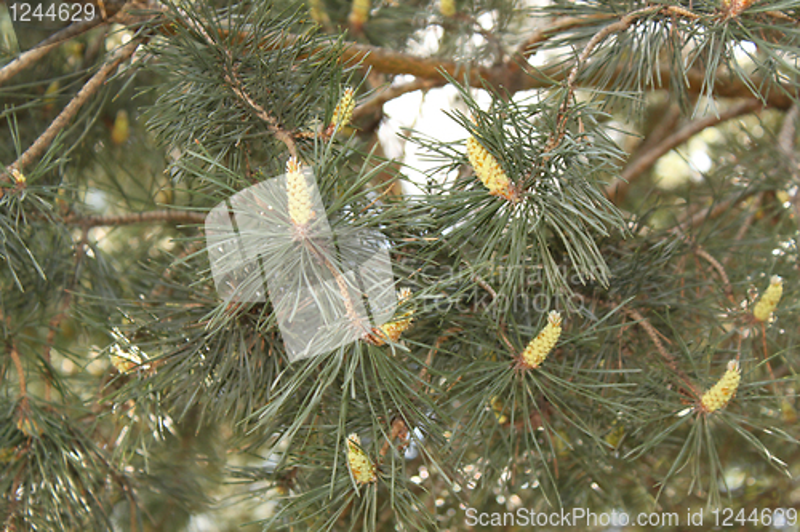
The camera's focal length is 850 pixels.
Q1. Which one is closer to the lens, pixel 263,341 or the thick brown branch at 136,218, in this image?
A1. Pixel 263,341 is closest.

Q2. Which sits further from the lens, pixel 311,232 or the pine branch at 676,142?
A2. the pine branch at 676,142

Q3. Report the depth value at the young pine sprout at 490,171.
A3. About 0.361 metres.

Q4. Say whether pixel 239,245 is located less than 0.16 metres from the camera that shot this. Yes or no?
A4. no

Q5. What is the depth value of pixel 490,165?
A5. I'd say 0.361 metres.

